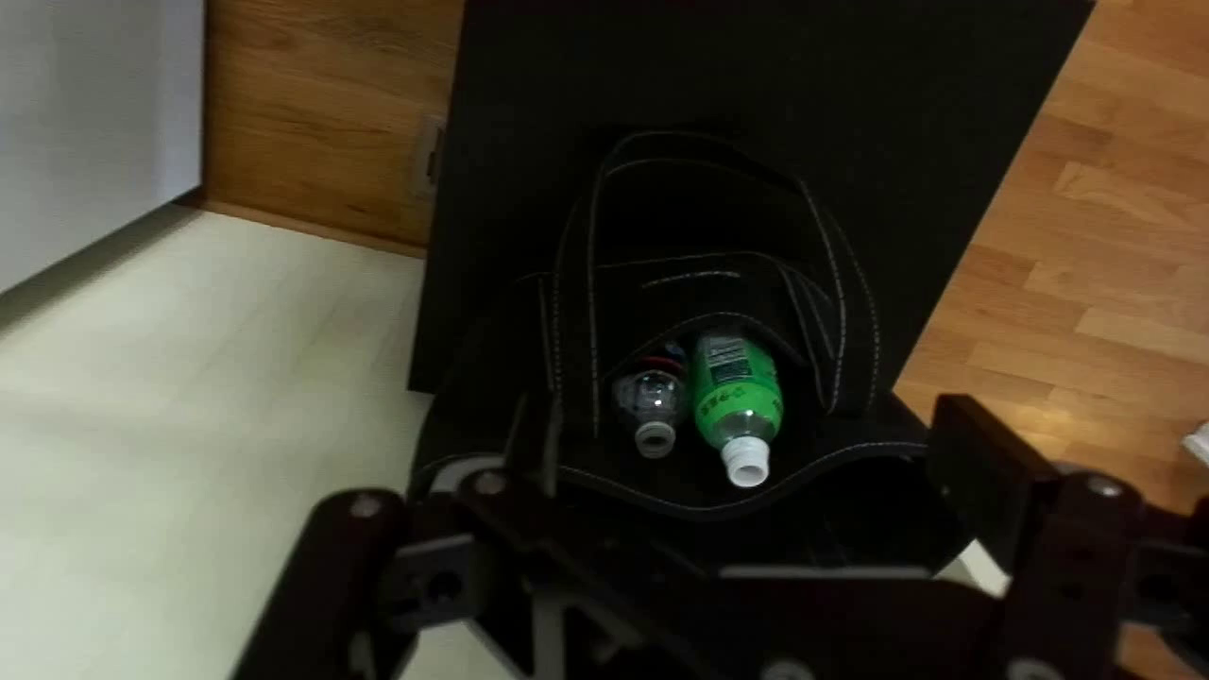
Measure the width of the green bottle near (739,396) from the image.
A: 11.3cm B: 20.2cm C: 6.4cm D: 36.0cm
C
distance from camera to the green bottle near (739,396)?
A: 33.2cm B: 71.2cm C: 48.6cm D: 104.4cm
C
